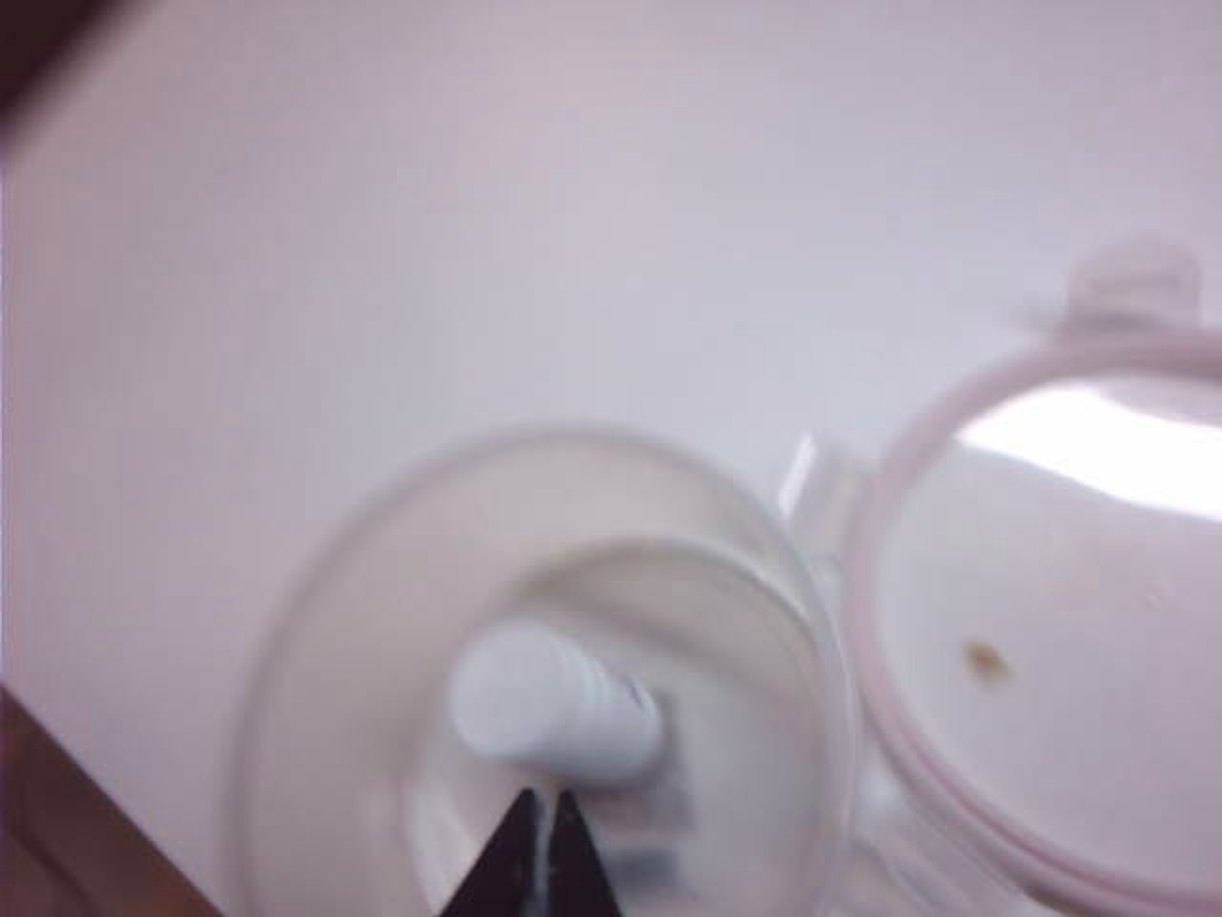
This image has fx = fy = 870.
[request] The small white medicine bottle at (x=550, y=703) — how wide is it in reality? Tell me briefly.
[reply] Around 3.2 cm, I'd say.
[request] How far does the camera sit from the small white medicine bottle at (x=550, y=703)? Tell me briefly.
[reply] 19.9 cm, roughly.
